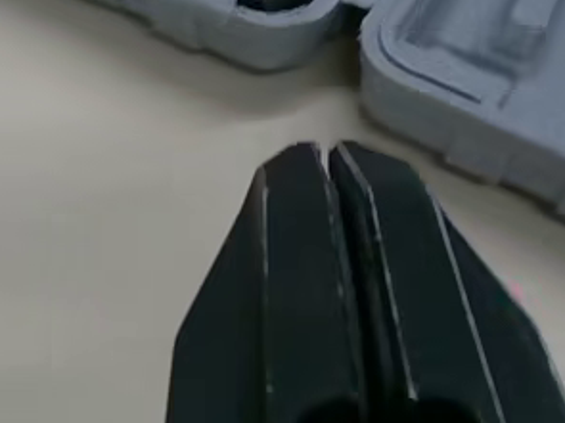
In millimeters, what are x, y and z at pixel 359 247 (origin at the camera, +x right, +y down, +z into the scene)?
(7, 3, 69)

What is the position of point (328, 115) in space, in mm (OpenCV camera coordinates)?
(12, -25, 196)

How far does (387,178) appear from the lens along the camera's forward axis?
7.6 cm

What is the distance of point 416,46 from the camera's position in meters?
0.19

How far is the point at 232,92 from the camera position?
0.20 meters

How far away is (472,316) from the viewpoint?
0.06 m

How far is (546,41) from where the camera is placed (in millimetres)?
202

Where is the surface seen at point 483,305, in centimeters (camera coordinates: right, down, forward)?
(1.7, 0.8, 6.5)

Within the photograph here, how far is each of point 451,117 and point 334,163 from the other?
9.9cm

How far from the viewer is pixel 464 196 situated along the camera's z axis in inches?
7.29

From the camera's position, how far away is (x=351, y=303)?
6.4 cm

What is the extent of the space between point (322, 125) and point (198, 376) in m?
0.14

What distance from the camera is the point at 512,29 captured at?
20.3cm

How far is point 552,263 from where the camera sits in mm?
174

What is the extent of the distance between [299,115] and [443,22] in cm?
4.7

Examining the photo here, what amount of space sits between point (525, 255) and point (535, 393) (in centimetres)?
12.1
